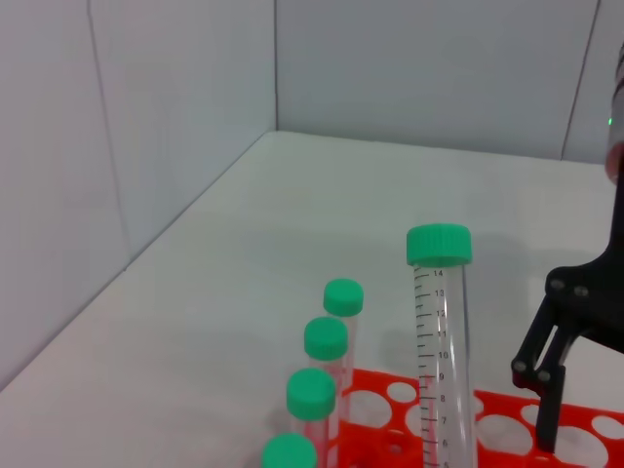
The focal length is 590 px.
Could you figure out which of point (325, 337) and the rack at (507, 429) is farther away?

the rack at (507, 429)

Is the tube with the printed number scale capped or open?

It is capped.

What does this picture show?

Several clear tubes with green caps stand in and around a red rack with round holes on a white surface, with a black gripper part at the right edge.

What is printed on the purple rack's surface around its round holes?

The rack is red, not purple.

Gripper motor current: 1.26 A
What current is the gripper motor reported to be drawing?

The gripper motor is drawing 1.26 A.

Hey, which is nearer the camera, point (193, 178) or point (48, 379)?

point (48, 379)

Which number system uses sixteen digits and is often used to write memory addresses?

Hexadecimal

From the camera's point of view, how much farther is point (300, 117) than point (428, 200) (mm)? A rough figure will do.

159 mm

